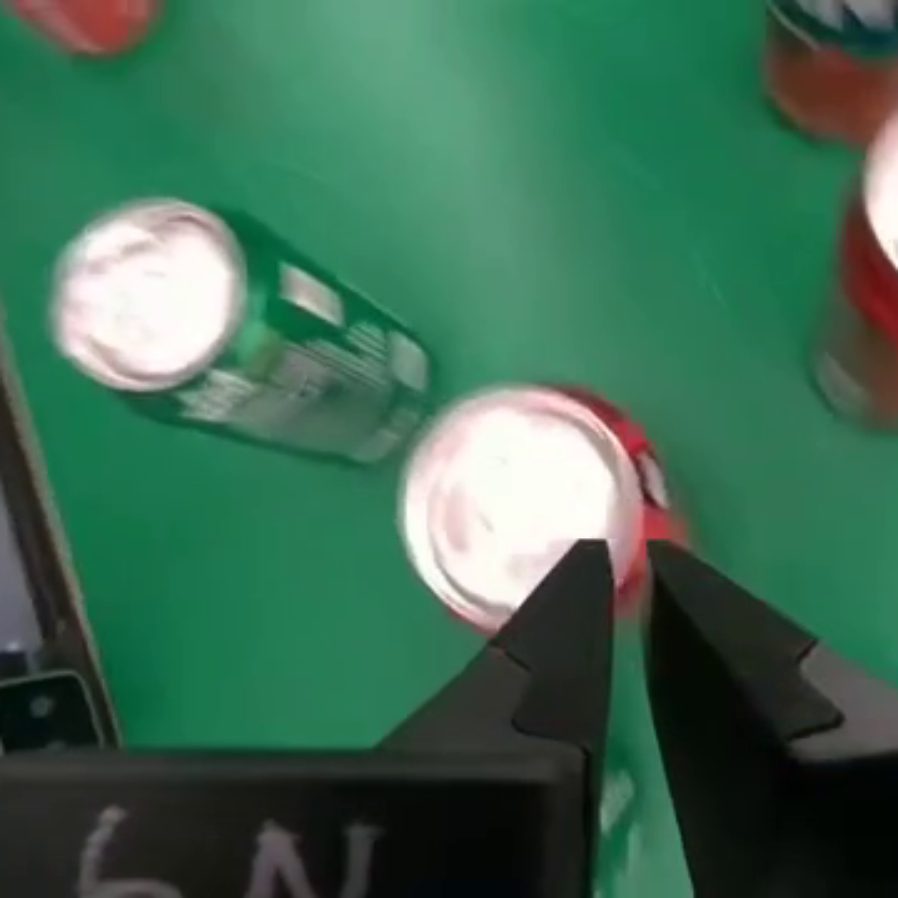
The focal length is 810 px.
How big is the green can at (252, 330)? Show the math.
Real size ≈ 12.5 cm
Edge pixels: (56, 283), (427, 372)
Size in pixels = √((427 - 56)² + (372 - 283)²) = 382 px
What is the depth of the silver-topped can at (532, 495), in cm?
19.0
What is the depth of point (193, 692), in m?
0.332
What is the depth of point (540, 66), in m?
0.340
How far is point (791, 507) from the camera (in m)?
0.291
